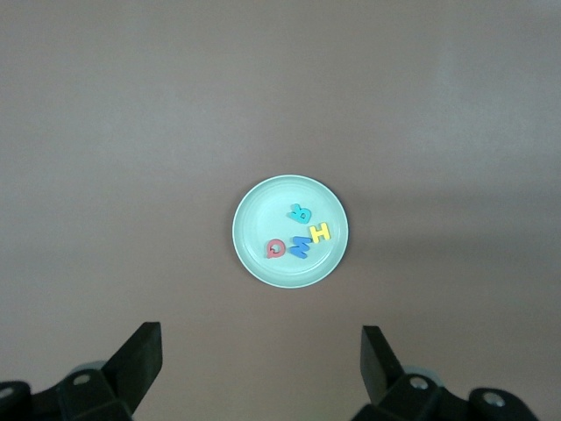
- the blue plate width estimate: 198 mm.
